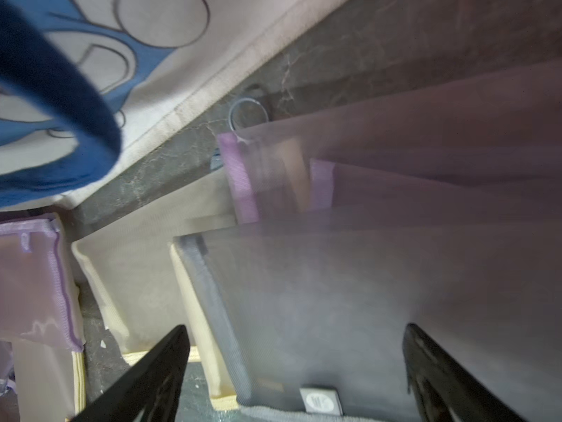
remaining TCP advance to the purple pouch @ (18, 283): 12 centimetres
the purple pouch @ (18, 283) side relative to gripper (left/right): left
